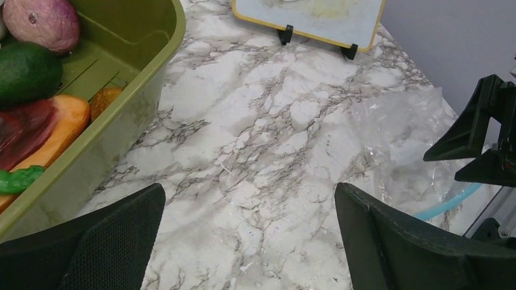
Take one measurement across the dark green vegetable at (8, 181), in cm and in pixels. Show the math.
Actual size ≈ 2.0 cm
Edges: (8, 171), (9, 194)
Apparent size = √((9 − 8)² + (194 − 171)²) = 23 px
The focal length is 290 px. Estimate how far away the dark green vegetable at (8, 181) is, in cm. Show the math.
Distance from the camera = focal length × actual size / apparent size = 290 × 2.0 / 23 = 25.2 cm
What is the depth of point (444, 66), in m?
0.708
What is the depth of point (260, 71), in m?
0.520
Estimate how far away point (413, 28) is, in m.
0.729
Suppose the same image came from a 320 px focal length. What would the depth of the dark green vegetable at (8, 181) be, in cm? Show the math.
Distance from the camera = focal length × actual size / apparent size = 320 × 2.0 / 23 = 27.8 cm
